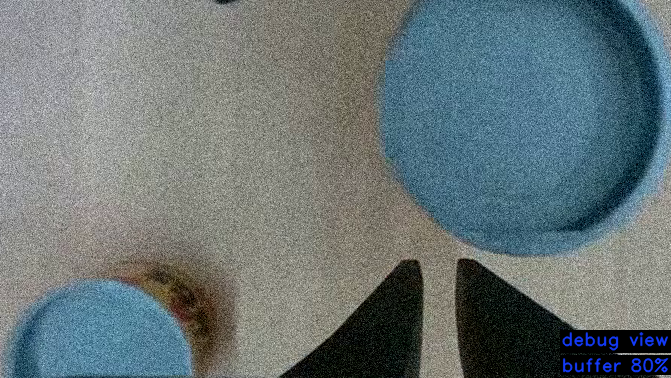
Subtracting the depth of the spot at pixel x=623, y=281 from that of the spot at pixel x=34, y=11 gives 48 millimetres.
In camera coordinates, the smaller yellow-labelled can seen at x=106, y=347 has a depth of 186 millimetres.
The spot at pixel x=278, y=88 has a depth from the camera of 203 millimetres.
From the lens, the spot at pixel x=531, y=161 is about 107 millimetres away.
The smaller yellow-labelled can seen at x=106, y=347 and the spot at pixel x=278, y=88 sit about 116 millimetres from each other.
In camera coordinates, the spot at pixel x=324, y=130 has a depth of 188 millimetres.
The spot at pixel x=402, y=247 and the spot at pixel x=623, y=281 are 77 millimetres apart.
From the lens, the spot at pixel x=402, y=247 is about 160 millimetres away.
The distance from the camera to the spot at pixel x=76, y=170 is 208 millimetres.
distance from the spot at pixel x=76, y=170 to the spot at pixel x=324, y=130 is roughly 102 millimetres
